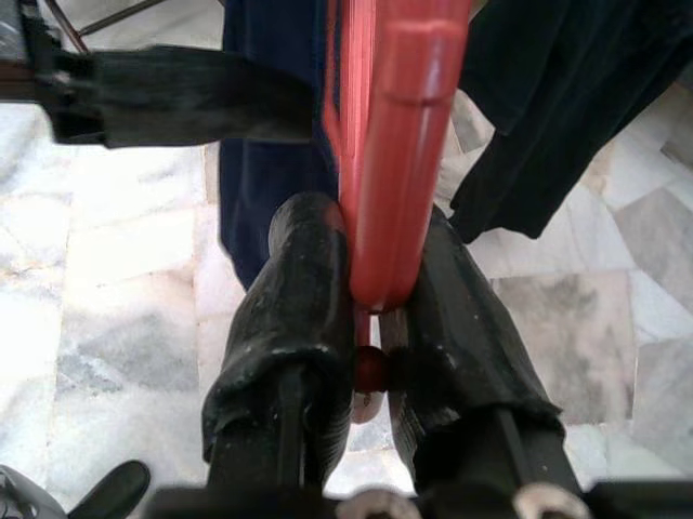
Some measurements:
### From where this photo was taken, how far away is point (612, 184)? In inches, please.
about 41.8 inches

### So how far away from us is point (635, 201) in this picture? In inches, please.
about 41.1 inches

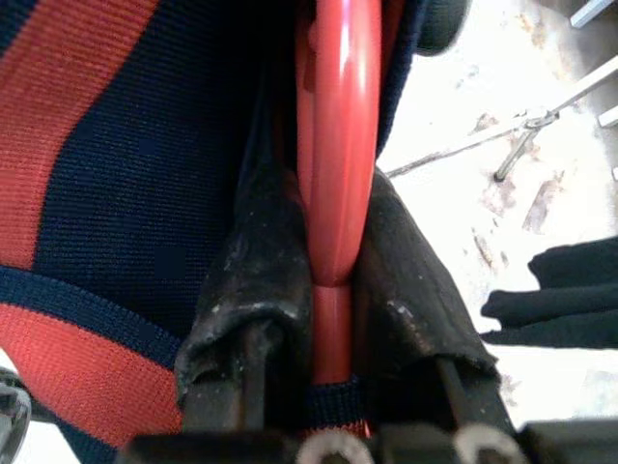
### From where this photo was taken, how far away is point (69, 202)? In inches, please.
about 3.3 inches

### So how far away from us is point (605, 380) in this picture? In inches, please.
about 37.1 inches

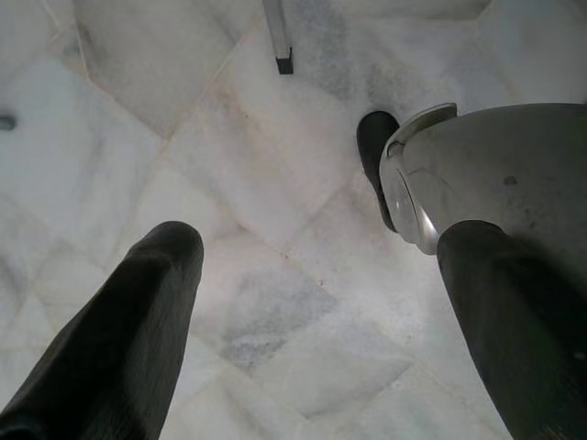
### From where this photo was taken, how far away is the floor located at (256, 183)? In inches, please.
about 23.2 inches

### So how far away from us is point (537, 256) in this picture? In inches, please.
about 2.9 inches

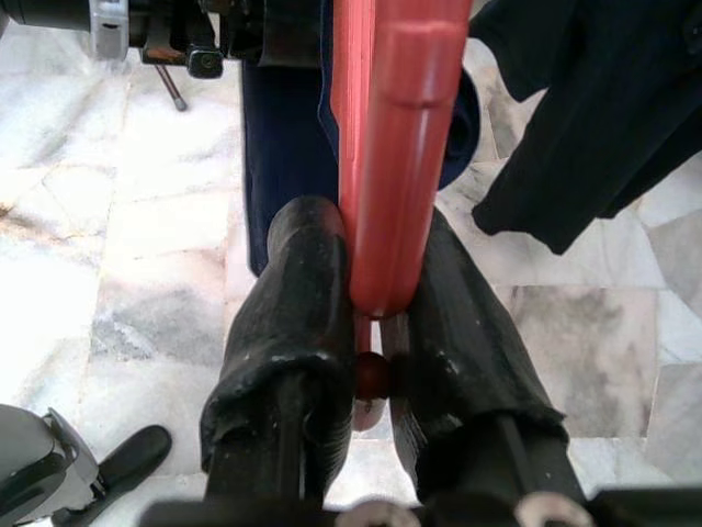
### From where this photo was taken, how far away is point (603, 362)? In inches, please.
about 34.3 inches

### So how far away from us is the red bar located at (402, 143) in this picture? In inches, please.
about 2.3 inches

